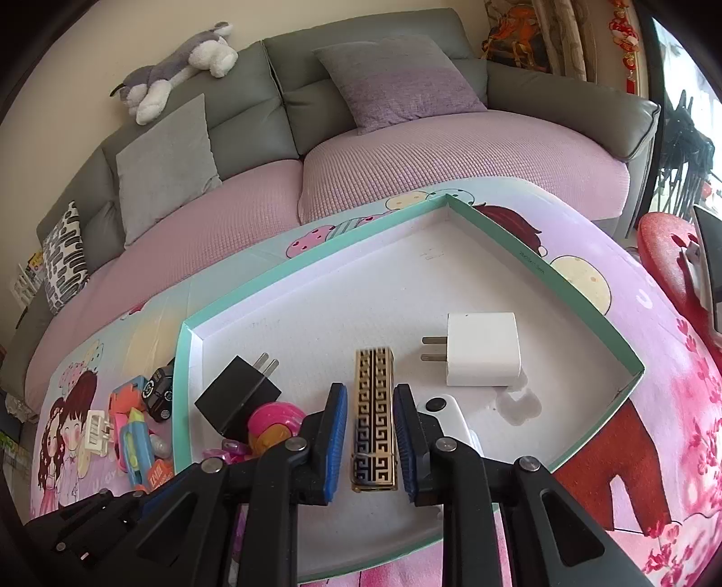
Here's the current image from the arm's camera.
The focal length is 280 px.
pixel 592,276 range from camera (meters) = 0.172
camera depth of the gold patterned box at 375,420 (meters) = 0.129
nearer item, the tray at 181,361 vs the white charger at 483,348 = white charger
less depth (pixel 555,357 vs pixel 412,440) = pixel 412,440
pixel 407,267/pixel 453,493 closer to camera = pixel 453,493
